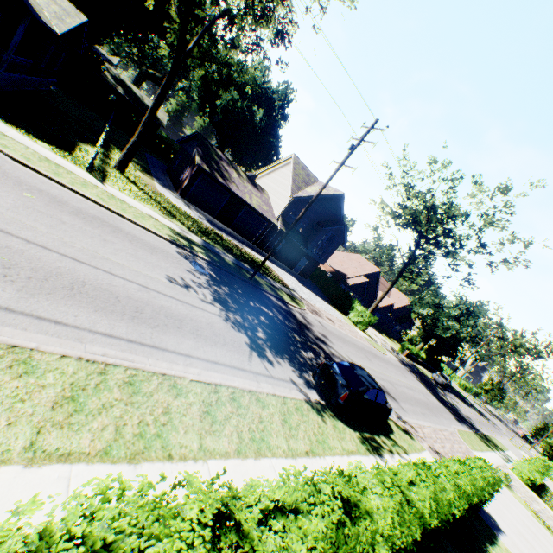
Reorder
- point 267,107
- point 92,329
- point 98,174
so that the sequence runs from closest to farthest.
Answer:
point 92,329 < point 98,174 < point 267,107

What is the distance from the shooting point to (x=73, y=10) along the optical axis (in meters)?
20.2

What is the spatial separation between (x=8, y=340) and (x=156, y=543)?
4.23 metres

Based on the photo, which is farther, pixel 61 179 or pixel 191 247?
pixel 191 247

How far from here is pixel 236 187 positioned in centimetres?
2759

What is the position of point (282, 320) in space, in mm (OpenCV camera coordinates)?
(320, 2487, 15758)

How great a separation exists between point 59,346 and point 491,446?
3731cm

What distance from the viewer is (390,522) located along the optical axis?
15.2 feet

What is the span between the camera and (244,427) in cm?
657

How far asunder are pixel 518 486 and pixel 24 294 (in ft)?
97.2

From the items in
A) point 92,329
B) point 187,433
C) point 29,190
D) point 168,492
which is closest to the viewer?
point 168,492

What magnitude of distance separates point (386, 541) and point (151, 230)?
13.4 meters

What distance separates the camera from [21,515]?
2000mm

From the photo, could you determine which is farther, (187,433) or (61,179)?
(61,179)

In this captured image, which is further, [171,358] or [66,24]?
[66,24]

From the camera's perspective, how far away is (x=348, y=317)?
34.8 metres

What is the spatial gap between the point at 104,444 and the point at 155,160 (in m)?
37.1

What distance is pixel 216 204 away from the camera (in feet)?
91.2

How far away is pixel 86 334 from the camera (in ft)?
19.2

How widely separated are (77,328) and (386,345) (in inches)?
1543

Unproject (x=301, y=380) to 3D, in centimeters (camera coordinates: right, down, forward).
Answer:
(98, 414, 1098)

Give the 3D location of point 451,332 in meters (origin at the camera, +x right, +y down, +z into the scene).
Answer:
(26.91, 8.57, 42.53)

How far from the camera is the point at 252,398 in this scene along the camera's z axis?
25.2 ft
